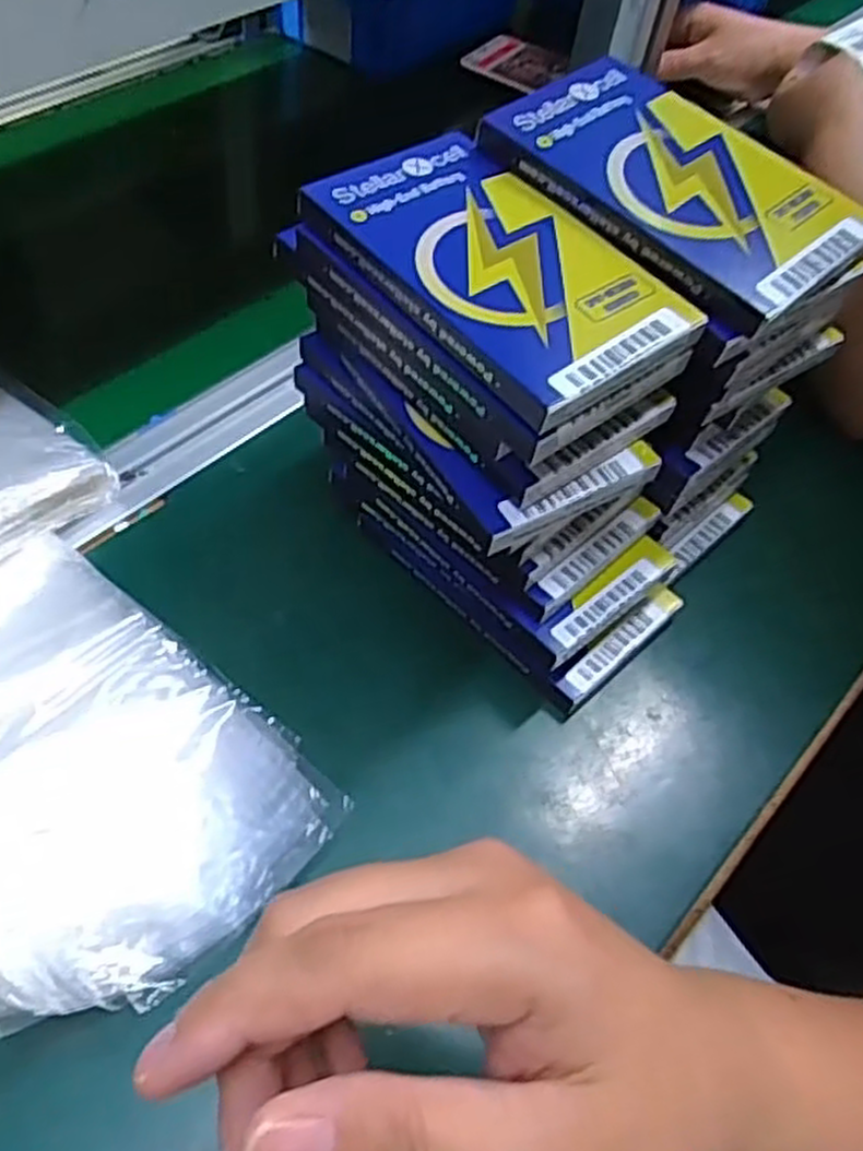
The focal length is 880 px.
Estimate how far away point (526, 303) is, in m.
0.302
